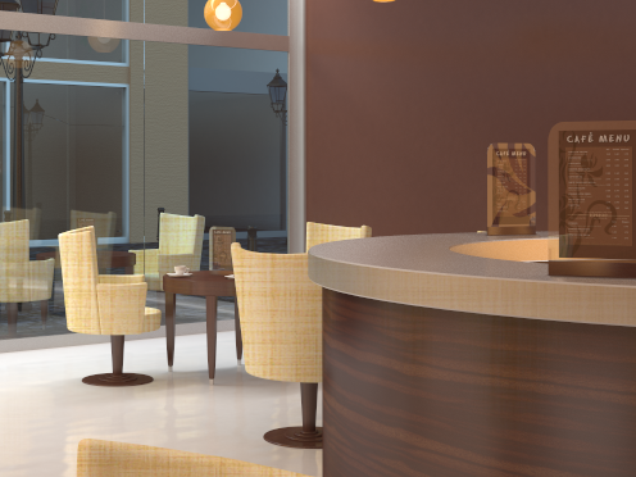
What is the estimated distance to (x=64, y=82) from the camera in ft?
29.2

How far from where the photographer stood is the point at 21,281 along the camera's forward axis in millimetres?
8732

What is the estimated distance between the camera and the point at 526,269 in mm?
3328

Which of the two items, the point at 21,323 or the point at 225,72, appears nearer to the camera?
the point at 21,323

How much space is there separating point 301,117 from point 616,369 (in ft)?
25.0

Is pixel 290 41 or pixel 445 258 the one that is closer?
pixel 445 258

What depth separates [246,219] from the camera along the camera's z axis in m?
10.1

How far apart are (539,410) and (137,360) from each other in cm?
565

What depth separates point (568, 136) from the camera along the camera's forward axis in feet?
10.2

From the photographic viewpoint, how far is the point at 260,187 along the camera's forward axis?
10204 millimetres

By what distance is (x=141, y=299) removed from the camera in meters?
7.27

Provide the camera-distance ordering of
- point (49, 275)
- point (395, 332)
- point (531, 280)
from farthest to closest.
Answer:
1. point (49, 275)
2. point (395, 332)
3. point (531, 280)

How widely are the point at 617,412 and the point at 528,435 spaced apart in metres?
0.25

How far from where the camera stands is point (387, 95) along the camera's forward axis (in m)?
9.56

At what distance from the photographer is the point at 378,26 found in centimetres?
960

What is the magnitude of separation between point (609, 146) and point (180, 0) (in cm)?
698

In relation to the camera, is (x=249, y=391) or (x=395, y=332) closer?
(x=395, y=332)

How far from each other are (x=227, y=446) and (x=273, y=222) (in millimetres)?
4681

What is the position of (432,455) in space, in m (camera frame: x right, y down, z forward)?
(0.32, 0.62, 3.33)

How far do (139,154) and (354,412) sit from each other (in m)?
6.04

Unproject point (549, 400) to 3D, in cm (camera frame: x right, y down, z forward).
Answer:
(60, 42, 306)

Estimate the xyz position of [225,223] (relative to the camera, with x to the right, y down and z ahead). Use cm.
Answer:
(-82, -13, 997)

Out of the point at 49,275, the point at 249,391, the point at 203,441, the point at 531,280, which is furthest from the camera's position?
the point at 49,275
